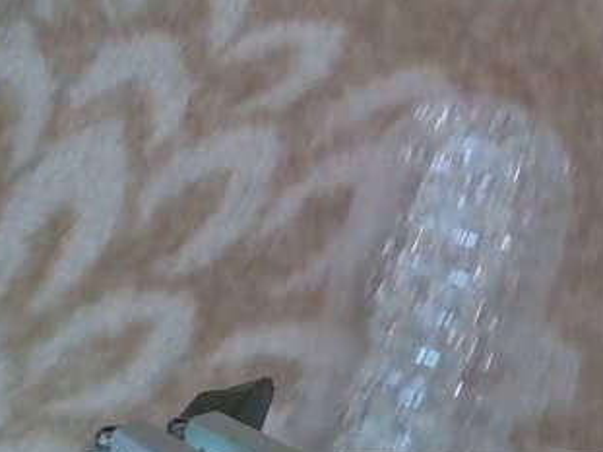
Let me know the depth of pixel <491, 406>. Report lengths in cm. 24.0 centimetres.
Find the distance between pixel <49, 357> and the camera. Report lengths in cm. 25.2 centimetres.
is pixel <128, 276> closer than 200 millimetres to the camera No.
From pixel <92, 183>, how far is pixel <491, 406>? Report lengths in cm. 15.1 centimetres.
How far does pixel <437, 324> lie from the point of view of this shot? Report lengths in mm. 247 millimetres.
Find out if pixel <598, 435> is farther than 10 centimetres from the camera Yes.
